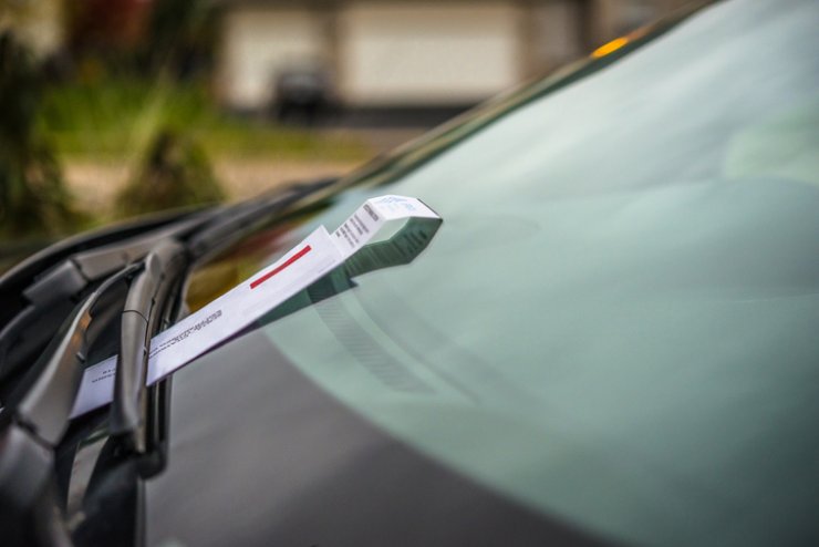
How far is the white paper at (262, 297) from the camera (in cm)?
90.3
